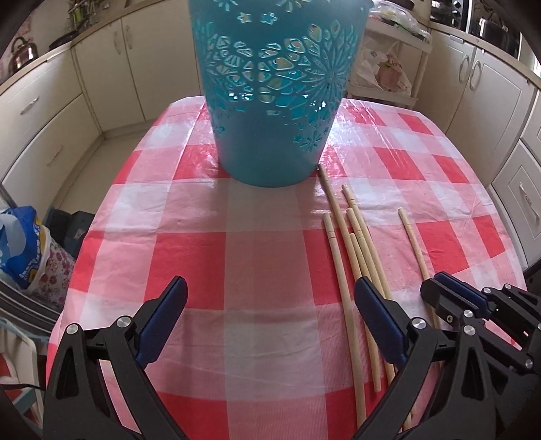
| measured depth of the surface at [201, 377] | 9 centimetres |
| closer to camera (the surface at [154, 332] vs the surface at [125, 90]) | The surface at [154, 332] |
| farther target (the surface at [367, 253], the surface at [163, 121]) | The surface at [163, 121] |
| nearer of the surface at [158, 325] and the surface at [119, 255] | The surface at [158, 325] |
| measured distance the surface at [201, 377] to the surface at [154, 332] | 5 centimetres |
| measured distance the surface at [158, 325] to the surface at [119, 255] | 9 centimetres |
